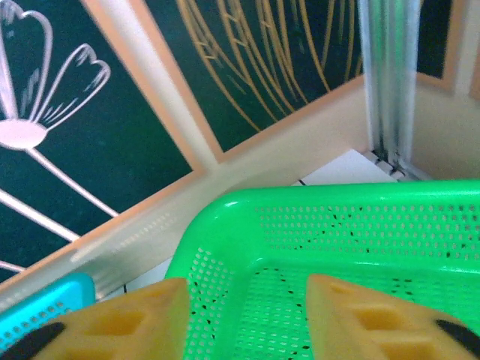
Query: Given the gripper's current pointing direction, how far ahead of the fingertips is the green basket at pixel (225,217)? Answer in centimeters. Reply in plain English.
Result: 20.7 centimeters more.
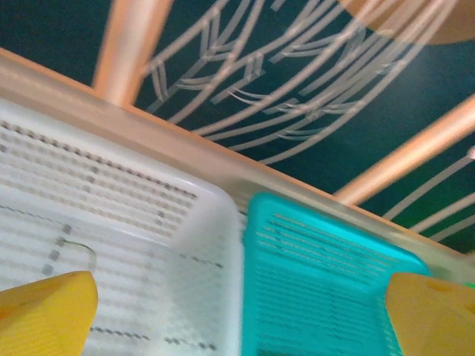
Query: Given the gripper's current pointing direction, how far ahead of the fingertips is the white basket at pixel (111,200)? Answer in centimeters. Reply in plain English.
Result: 21.7 centimeters more.
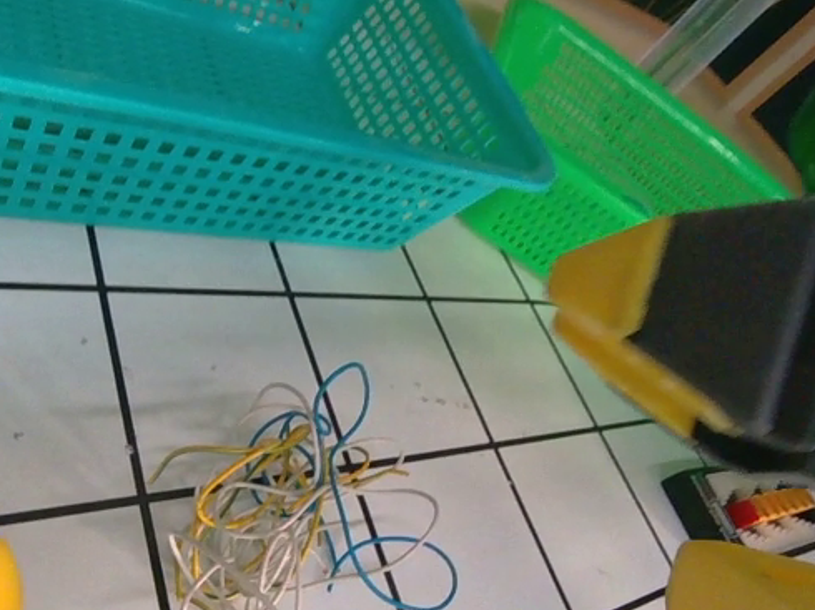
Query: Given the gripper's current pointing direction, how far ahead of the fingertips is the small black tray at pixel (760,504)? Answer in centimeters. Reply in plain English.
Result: 26.1 centimeters more.
